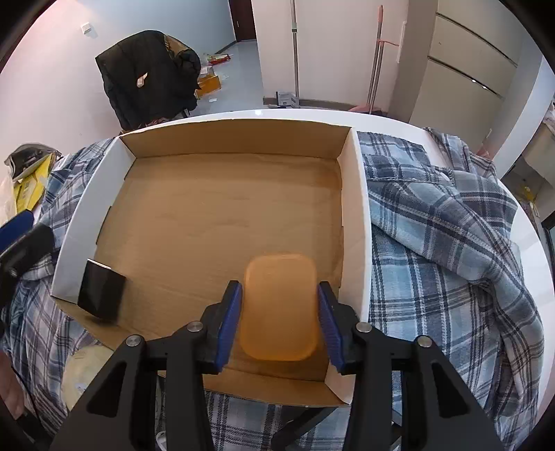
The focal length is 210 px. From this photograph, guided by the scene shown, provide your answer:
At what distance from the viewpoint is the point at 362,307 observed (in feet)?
0.304

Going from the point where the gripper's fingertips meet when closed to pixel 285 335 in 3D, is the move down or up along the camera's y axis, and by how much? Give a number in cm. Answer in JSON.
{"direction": "down", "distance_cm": 2.1}

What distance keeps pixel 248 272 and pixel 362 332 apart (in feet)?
0.251

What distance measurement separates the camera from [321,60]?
1.032 meters

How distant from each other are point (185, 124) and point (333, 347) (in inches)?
7.74

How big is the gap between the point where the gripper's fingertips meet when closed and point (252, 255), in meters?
0.034

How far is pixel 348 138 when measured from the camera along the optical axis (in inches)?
5.76

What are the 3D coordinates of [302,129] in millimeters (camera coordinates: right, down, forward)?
(21, -80, 154)

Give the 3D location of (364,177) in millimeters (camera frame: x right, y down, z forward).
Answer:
(54, -33, 122)

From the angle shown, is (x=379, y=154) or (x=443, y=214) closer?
(x=443, y=214)

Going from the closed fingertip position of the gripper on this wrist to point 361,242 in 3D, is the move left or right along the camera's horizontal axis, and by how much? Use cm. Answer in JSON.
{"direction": "right", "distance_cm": 4.5}

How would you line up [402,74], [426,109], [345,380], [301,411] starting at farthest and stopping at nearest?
1. [402,74]
2. [426,109]
3. [301,411]
4. [345,380]

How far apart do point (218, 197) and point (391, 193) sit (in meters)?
0.146

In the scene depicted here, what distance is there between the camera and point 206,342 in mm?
71

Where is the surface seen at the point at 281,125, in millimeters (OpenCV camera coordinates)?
(4, -84, 153)

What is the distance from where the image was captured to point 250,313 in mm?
116

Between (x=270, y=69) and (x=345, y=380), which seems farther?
(x=270, y=69)

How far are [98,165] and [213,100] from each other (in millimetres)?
1879

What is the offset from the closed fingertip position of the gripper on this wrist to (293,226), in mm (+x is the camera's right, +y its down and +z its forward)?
(11, -40, 28)

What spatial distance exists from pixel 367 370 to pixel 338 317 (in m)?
0.032

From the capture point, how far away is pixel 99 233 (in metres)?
0.167

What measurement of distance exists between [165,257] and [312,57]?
1.478m

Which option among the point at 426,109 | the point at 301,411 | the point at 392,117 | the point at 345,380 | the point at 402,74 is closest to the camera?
the point at 345,380

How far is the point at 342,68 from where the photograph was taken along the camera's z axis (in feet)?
3.447

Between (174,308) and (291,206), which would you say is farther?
(291,206)

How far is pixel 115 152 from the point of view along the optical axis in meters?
0.171

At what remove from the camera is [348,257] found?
127mm
